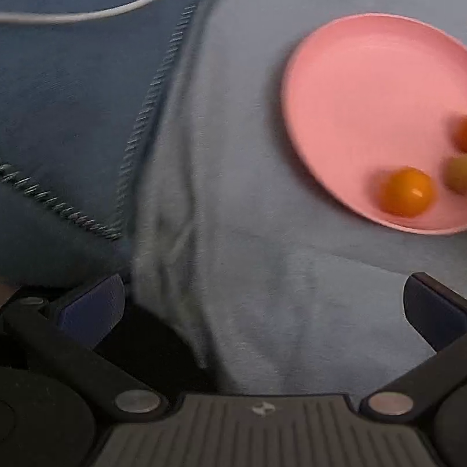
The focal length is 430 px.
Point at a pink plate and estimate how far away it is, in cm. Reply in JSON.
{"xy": [376, 91], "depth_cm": 34.3}
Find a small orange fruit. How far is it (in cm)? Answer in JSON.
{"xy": [408, 190], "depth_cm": 28.2}
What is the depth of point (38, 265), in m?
0.186
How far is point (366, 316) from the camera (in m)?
0.272
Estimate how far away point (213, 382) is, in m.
0.253
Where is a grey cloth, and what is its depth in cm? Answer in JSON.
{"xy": [283, 287], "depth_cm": 27.7}
